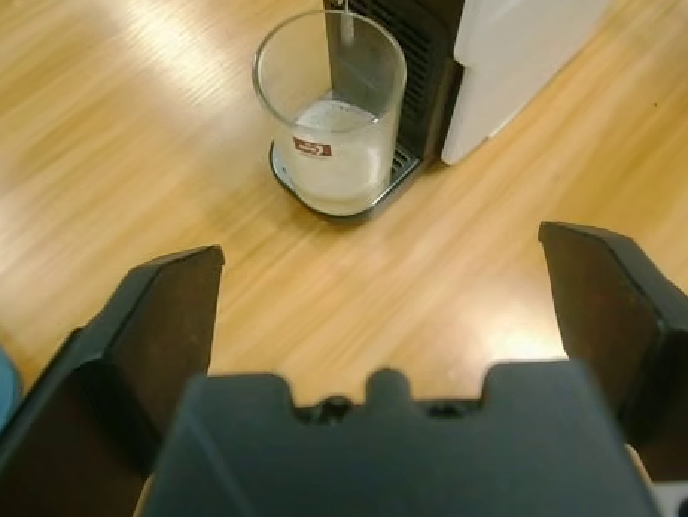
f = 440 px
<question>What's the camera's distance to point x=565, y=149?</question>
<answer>32.1cm</answer>
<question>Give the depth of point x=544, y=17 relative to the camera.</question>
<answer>23.9cm</answer>
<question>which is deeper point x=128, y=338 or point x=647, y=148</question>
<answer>point x=647, y=148</answer>
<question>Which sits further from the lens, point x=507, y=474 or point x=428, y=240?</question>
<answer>point x=428, y=240</answer>
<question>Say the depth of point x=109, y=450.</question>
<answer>8.1cm</answer>
